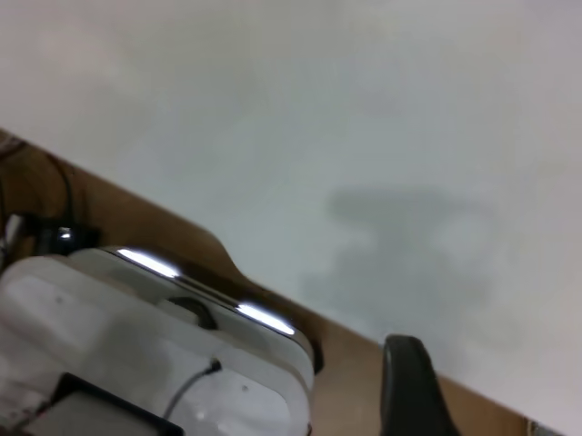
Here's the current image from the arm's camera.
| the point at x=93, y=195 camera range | 575 mm |
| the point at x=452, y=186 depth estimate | 509 mm |
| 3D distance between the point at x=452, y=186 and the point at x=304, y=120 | 150 mm |
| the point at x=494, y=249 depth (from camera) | 508 mm |
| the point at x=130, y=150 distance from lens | 531 mm |
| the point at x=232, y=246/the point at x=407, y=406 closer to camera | The point at x=407, y=406 |
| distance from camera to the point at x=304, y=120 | 517 mm |
